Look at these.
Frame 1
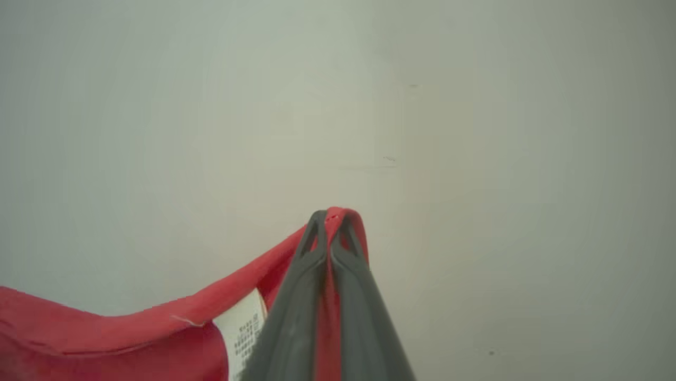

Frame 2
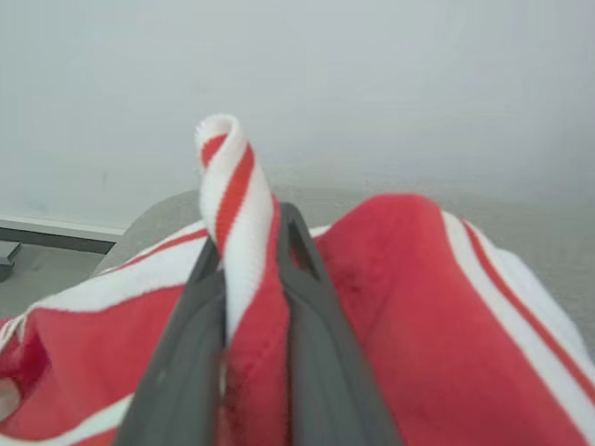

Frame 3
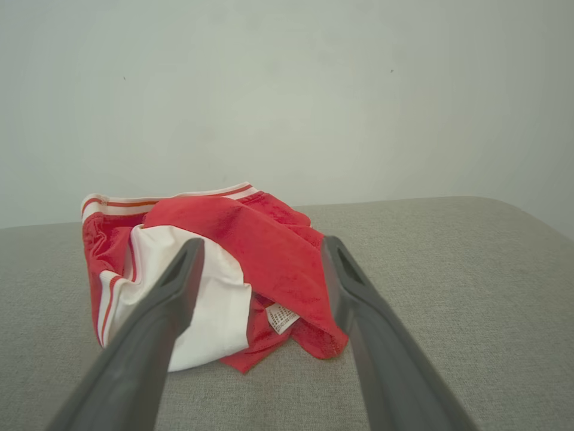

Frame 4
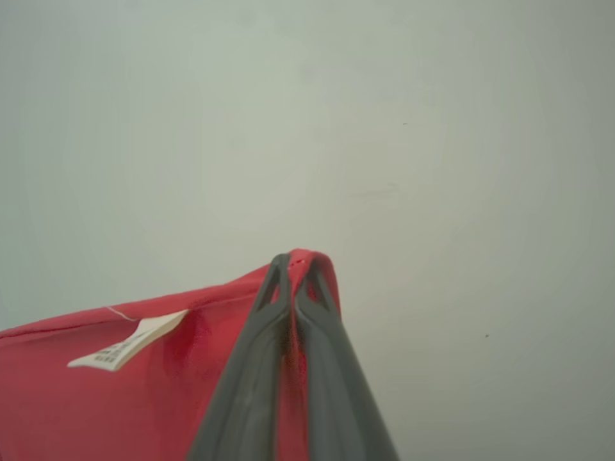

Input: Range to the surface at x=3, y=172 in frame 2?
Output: 682 mm
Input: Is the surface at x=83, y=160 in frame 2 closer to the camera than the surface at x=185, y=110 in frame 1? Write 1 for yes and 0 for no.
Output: 0
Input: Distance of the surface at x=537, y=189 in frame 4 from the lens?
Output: 434 mm
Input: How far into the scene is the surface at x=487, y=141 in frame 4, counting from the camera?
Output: 439 mm
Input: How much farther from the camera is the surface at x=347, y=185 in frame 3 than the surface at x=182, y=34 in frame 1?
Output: 268 mm
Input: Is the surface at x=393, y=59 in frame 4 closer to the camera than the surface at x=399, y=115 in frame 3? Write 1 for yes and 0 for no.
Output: 1
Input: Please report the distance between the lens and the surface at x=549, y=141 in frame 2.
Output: 496 mm
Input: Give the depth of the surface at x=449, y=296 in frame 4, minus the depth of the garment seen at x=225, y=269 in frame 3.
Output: 269 mm
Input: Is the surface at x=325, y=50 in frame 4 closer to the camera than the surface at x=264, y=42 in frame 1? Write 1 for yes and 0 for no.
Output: 0
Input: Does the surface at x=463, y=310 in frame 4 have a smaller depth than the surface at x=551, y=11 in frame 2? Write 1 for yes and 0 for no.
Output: 0
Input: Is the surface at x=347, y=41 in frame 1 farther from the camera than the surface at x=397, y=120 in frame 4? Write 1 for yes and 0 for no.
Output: 0
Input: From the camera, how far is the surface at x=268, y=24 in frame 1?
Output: 407 mm
